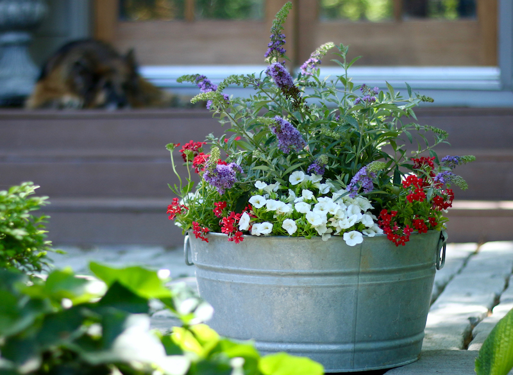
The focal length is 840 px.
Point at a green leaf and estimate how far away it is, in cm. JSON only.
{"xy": [133, 280], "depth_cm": 109.5}
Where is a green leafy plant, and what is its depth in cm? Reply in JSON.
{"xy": [313, 156], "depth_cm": 172.0}
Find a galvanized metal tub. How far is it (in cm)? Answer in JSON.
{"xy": [321, 296], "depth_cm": 164.2}
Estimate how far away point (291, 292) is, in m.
1.645
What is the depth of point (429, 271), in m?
1.726
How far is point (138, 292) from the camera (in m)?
1.093
